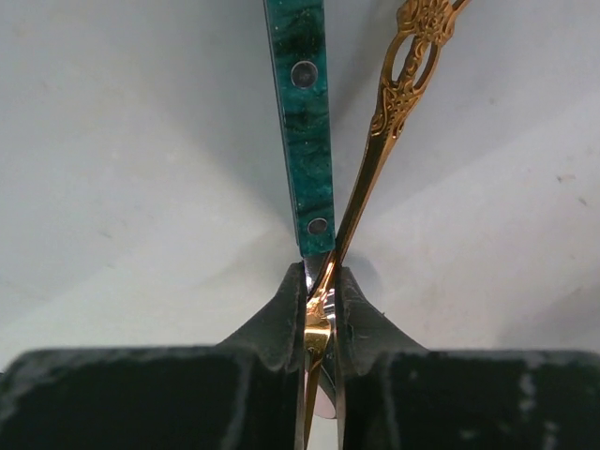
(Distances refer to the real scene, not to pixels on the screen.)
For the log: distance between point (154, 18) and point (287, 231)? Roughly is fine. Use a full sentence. As the crow flies, point (154, 18) to point (287, 231) is 3 inches.
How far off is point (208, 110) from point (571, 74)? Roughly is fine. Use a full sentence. Measured point to point, point (571, 74) and point (208, 110) are 5 inches apart.
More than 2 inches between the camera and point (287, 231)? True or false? True.
